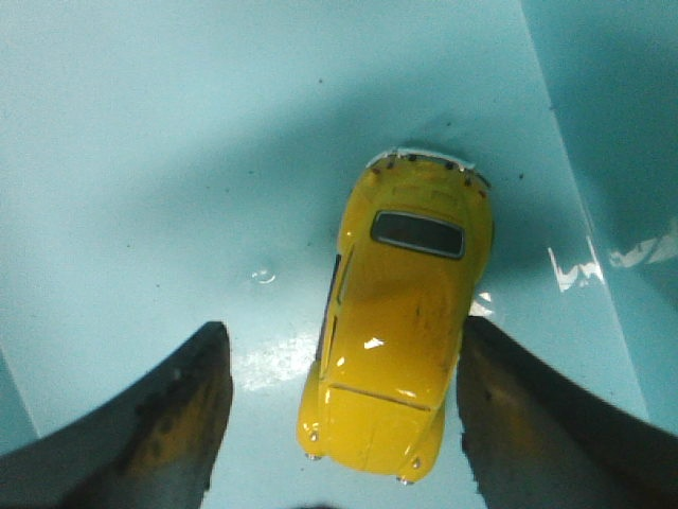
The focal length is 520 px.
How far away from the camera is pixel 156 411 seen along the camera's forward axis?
0.07 meters

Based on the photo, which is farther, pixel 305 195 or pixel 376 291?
pixel 305 195

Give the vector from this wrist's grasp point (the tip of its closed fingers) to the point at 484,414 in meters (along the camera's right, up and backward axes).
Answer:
(0.028, -0.001, 0.018)

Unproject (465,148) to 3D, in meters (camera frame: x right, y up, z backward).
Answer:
(0.040, 0.027, -0.167)

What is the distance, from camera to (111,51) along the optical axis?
178 mm

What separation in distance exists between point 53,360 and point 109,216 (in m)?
0.06

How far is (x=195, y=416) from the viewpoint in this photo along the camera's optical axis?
0.304 feet

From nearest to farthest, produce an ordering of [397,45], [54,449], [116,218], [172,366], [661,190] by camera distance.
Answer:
[54,449]
[172,366]
[661,190]
[397,45]
[116,218]

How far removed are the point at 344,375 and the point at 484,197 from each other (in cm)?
6.3

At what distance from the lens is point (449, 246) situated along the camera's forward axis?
13.7 centimetres

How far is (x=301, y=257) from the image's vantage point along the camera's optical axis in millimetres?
179

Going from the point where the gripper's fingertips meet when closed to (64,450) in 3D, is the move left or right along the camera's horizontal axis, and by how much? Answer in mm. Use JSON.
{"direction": "left", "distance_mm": 33}

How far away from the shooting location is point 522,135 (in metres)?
0.17

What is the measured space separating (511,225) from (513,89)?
4.2cm

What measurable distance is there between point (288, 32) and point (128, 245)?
3.66 inches

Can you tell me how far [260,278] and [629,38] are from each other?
130mm

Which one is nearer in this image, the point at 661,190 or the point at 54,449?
the point at 54,449

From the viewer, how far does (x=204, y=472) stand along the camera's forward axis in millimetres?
100

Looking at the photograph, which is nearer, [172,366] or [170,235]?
[172,366]

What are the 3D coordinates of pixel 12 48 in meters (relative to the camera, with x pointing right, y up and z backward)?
(-0.114, 0.064, -0.183)

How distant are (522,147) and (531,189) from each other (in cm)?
1.3

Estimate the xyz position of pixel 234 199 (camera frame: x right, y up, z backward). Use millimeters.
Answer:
(-36, 12, -180)

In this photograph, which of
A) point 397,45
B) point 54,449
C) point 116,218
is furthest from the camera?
point 116,218

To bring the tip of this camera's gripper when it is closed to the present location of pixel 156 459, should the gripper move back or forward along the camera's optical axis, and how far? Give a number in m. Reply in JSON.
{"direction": "back", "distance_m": 0.042}

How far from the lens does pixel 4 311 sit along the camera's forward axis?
7.81 inches

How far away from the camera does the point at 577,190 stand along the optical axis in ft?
0.54

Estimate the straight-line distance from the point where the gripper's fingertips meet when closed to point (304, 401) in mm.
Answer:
41
